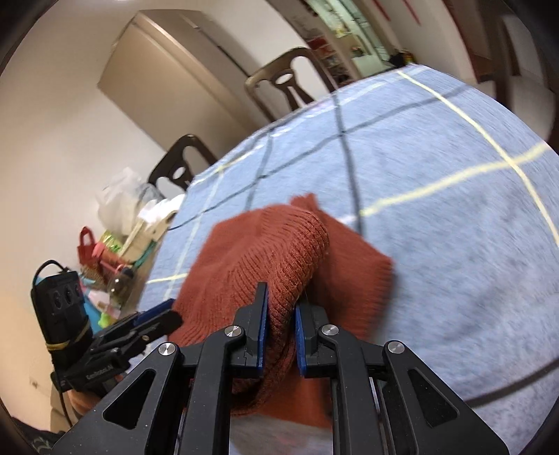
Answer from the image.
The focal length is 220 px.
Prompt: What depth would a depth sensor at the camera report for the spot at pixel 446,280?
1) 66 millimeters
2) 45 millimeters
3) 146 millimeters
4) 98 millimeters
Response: 4

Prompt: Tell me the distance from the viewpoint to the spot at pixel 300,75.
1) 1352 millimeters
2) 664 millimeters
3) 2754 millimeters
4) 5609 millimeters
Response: 1

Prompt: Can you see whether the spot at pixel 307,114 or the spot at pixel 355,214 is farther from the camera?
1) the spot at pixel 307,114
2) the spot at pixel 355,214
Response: 1

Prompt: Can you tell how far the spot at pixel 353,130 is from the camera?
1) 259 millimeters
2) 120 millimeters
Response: 1

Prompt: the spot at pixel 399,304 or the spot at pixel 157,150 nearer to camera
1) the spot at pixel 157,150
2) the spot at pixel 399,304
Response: 2

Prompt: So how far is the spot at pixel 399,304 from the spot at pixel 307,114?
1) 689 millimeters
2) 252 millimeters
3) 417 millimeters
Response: 3

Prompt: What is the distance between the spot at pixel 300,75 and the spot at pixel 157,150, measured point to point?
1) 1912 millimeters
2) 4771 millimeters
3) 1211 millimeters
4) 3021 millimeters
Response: 3

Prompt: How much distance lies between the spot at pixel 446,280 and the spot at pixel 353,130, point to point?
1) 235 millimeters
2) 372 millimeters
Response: 1

